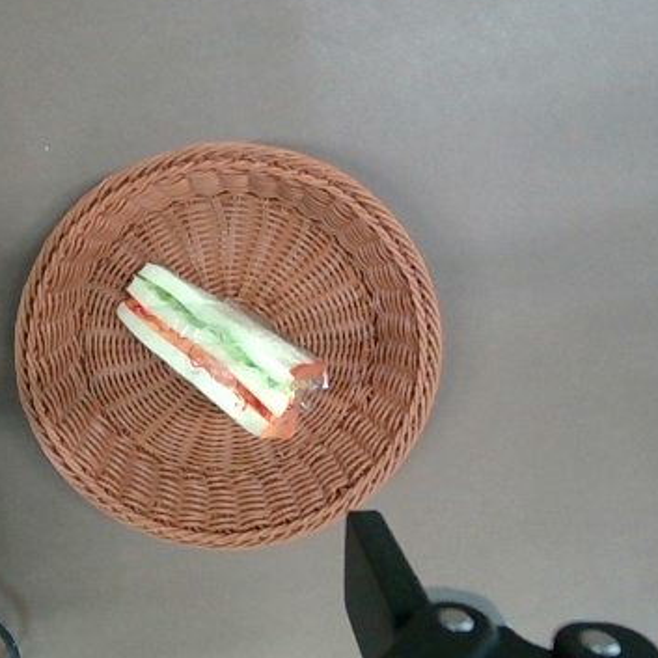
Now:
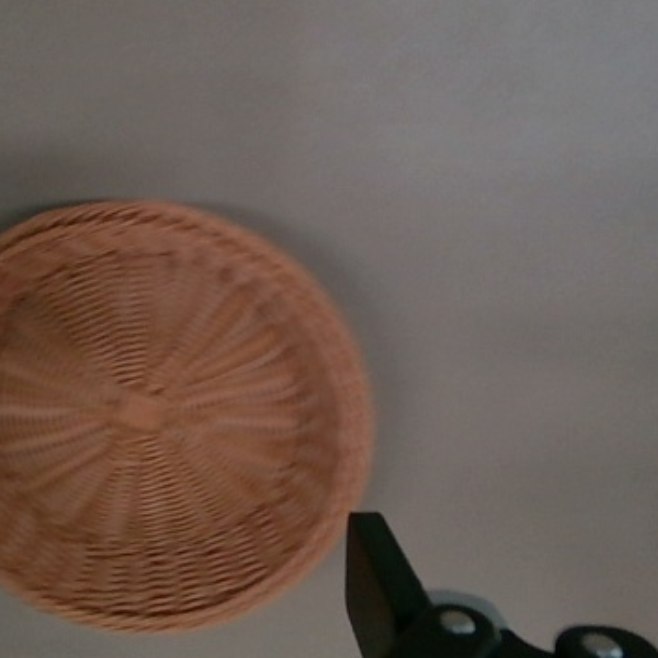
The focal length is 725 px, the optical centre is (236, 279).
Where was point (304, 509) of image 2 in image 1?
[393, 397]
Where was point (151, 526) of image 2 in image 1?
[258, 449]
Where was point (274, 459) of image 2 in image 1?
[355, 361]
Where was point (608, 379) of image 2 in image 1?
[635, 221]
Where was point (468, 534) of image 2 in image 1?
[542, 393]
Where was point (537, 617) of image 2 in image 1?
[622, 457]
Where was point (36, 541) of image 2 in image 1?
[158, 484]
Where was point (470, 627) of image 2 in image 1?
on the gripper
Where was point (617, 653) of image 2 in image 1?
on the gripper
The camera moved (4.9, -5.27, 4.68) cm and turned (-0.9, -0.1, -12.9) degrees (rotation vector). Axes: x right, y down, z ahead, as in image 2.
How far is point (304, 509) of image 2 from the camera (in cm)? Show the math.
Match in image 1: (393, 397)
Lens distortion: small
Corrected for the turn = (393, 397) rotated by (0.9, 0.1, 12.9) degrees = (365, 418)
Shift in y = 418 - 509 = -91 px
Pixels from centre = 418 - 279 = 139 px
Depth = (focal length * move down - pixels from centre * move ahead) / shift = (725 * (-5.27) - 139 * 4.68) / (-91) = (-3820.75 - 650.52) / (-91) = -4471.27 / (-91) = 49.1 cm
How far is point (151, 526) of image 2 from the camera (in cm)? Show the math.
Match in image 1: (258, 449)
Lens distortion: small
Corrected for the turn = (258, 449) rotated by (0.9, 0.1, 12.9) degrees = (222, 438)
Shift in y = 438 - 526 = -88 px
Pixels from centre = 438 - 279 = 159 px
Depth = (focal length * move down - pixels from centre * move ahead) / shift = (725 * (-5.27) - 159 * 4.68) / (-88) = (-3820.75 - 744.12) / (-88) = -4564.87 / (-88) = 51.9 cm
